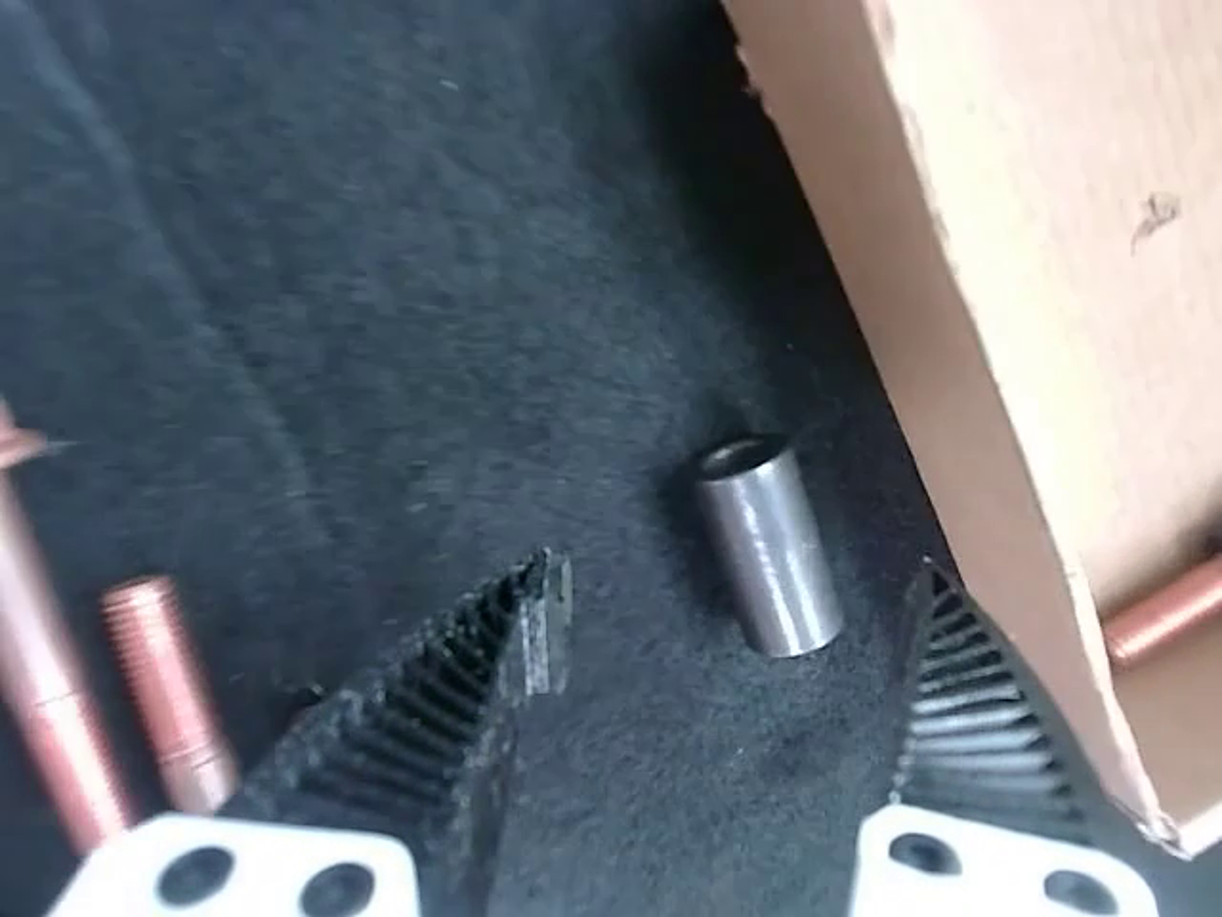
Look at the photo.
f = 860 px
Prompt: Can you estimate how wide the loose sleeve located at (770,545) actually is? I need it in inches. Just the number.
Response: 0.8

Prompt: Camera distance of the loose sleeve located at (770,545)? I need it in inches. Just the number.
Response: 6.4

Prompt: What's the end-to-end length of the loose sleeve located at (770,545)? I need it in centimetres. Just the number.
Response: 4.3

